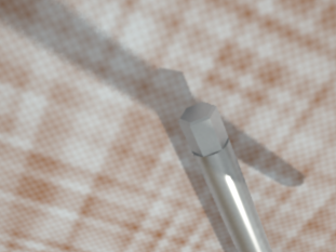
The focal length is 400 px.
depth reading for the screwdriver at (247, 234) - 111 mm.
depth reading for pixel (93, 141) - 109 mm.
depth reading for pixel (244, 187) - 106 mm.
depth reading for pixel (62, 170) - 113 mm.
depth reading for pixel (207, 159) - 98 mm.
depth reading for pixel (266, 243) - 117 mm.
